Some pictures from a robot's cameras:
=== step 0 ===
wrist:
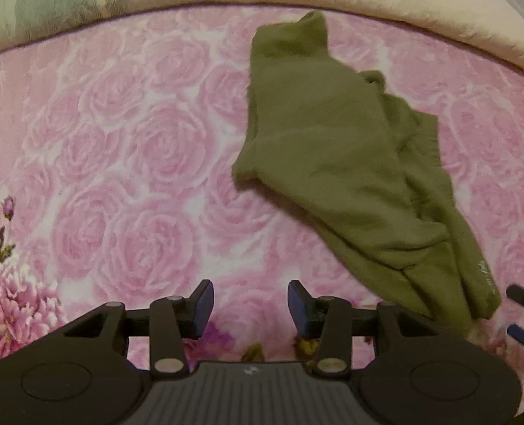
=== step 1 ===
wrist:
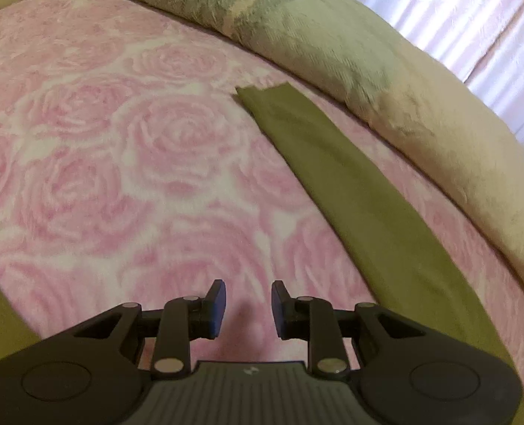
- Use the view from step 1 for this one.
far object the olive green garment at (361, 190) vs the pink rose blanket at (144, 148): The olive green garment.
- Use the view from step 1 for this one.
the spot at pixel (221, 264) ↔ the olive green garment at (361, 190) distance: 19 cm.
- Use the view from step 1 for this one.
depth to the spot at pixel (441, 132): 36 cm.
